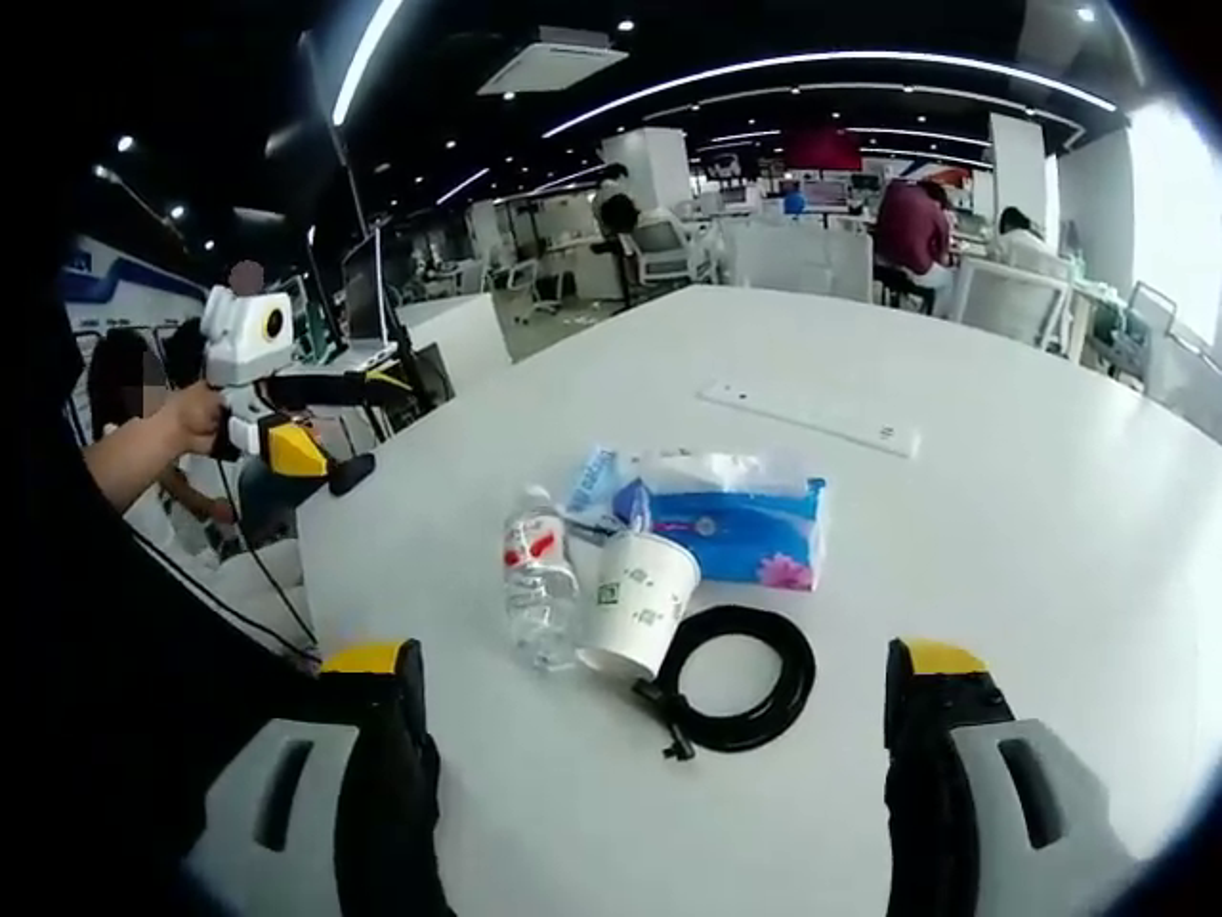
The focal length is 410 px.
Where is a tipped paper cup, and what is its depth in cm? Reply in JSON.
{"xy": [636, 602], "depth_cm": 24.1}
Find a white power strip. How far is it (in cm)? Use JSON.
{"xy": [808, 417], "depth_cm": 48.9}
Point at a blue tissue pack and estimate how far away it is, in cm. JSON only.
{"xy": [726, 522], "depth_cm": 28.7}
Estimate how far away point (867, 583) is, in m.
0.285
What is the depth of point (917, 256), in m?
1.583
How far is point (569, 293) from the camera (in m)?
4.288
